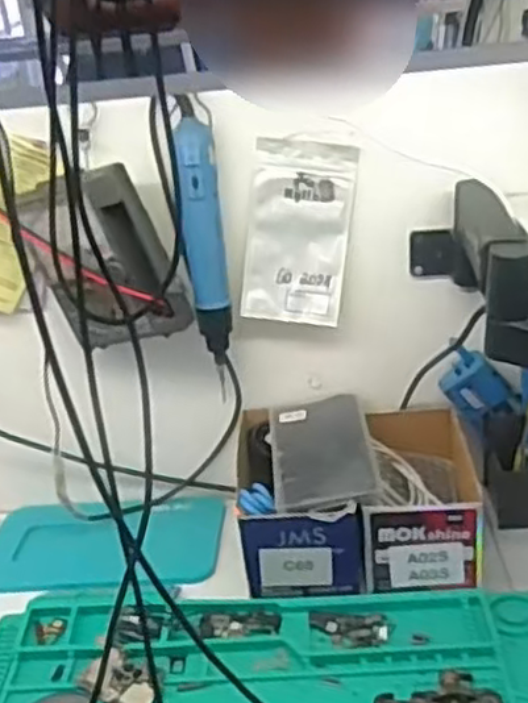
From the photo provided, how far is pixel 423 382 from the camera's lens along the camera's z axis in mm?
836

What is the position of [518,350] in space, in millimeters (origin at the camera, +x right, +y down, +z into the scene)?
(172, 0, 591)

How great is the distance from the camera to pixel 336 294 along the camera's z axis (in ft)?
2.591

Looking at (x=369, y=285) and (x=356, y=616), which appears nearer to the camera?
(x=356, y=616)

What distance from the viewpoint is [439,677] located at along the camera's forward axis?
24.35 inches

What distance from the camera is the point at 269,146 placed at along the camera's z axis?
76.1cm

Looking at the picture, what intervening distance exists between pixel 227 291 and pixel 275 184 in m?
0.102

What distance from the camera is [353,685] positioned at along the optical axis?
0.627 metres

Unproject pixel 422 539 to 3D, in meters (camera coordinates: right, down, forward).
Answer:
(0.127, 0.150, 0.691)

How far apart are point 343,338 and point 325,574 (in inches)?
8.94

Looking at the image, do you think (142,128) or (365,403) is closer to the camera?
(142,128)

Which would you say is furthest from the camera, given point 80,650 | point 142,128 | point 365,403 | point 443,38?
point 365,403

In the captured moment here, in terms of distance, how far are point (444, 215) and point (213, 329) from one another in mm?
227

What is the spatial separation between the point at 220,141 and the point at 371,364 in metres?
0.248

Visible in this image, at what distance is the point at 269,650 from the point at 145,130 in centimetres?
44.1

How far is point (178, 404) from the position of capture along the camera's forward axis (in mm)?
855

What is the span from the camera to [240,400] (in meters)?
0.845

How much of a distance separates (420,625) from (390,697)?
89 mm

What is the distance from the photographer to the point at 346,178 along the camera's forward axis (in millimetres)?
771

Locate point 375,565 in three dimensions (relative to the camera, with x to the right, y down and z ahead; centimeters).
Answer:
(9.1, 17.4, 70.1)

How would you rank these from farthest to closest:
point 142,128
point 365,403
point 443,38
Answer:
1. point 365,403
2. point 142,128
3. point 443,38

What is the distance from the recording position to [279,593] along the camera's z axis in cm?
72.2

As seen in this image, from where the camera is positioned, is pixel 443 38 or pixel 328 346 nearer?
pixel 443 38
